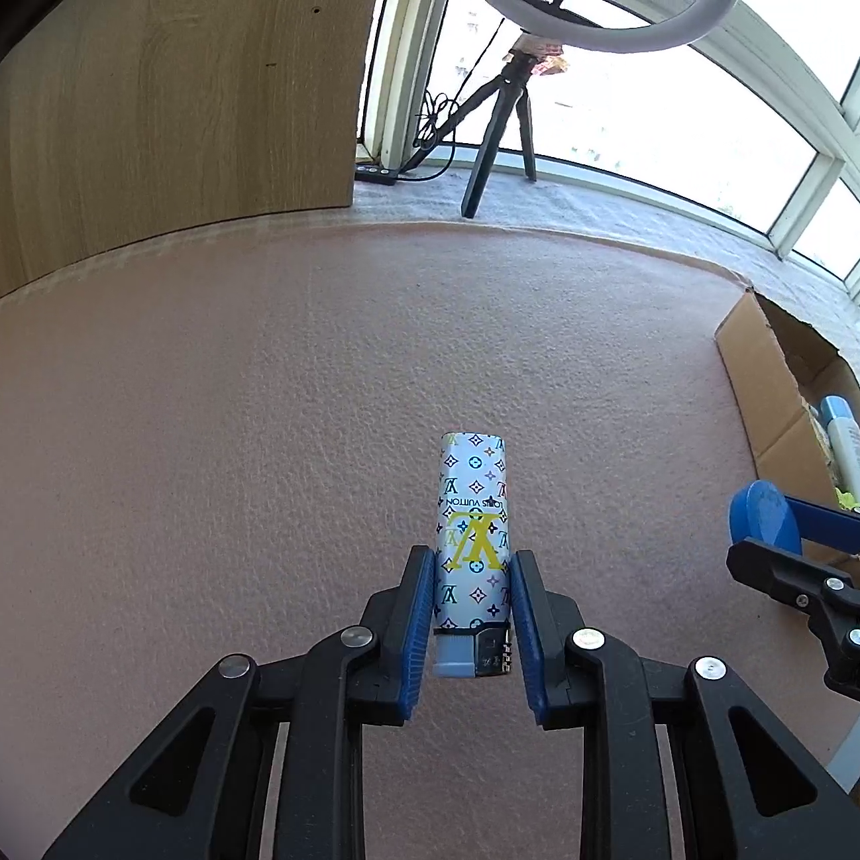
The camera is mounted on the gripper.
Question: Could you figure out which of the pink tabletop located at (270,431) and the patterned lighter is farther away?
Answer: The pink tabletop.

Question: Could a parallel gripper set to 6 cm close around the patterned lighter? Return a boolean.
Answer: True

